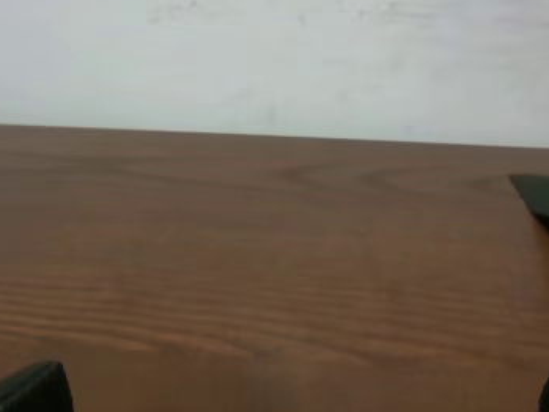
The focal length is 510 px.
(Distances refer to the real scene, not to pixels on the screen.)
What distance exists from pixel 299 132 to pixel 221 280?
280mm

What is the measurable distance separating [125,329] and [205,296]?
2.30 inches

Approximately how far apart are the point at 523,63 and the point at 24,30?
551mm

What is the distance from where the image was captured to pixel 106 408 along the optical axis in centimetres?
28.7

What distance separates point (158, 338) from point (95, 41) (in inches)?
15.13

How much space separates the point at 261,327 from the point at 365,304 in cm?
7.6

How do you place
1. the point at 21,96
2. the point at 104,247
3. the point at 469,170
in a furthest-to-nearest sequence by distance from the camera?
the point at 21,96 > the point at 469,170 > the point at 104,247

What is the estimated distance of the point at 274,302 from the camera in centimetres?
36.0

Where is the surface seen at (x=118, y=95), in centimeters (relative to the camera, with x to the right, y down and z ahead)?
(-18.2, -13.0, 60.8)

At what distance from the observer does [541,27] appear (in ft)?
1.711

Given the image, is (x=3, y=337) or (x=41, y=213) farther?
(x=41, y=213)

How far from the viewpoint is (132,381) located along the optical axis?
303mm

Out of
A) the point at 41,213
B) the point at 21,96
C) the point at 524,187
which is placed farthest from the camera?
the point at 21,96

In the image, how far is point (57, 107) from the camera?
62.6 centimetres

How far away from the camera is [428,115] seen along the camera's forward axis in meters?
0.584

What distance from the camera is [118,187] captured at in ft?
1.644

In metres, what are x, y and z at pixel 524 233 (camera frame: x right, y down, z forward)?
(0.217, 0.024, 0.431)

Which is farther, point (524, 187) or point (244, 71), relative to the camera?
point (244, 71)

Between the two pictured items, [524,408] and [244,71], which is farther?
[244,71]

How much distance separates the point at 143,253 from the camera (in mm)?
410

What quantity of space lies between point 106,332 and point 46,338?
37 mm

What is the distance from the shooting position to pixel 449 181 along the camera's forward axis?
51.3 centimetres

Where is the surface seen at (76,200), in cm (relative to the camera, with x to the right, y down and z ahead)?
(-18.2, -0.5, 48.0)
